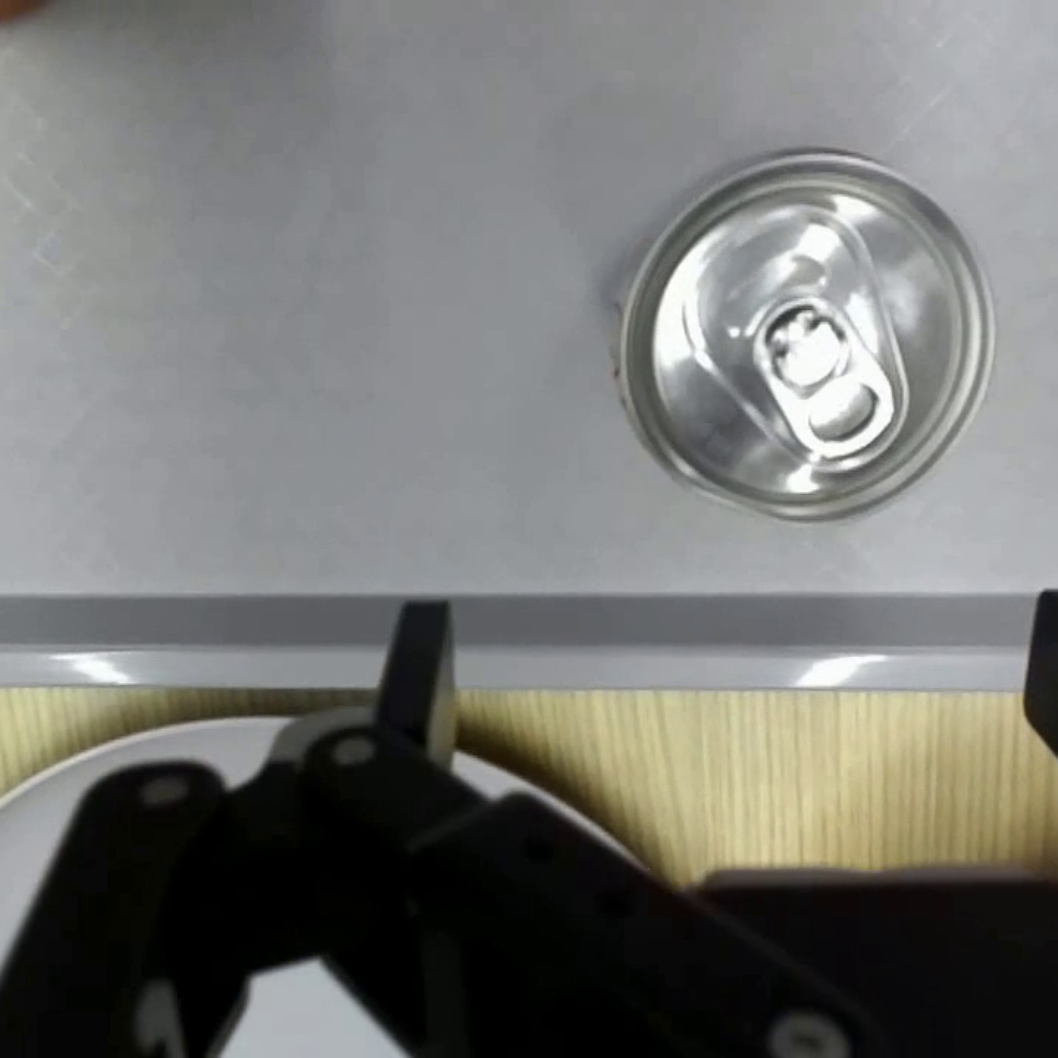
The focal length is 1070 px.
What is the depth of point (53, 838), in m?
0.30
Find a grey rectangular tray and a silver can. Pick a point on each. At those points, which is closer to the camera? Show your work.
Grey rectangular tray: at (102, 310), depth ≈ 26.8 cm
Silver can: at (807, 310), depth ≈ 15.7 cm
Depths: 15.7 < 26.8
Closer: silver can
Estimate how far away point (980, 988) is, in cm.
8.1
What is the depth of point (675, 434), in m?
0.16
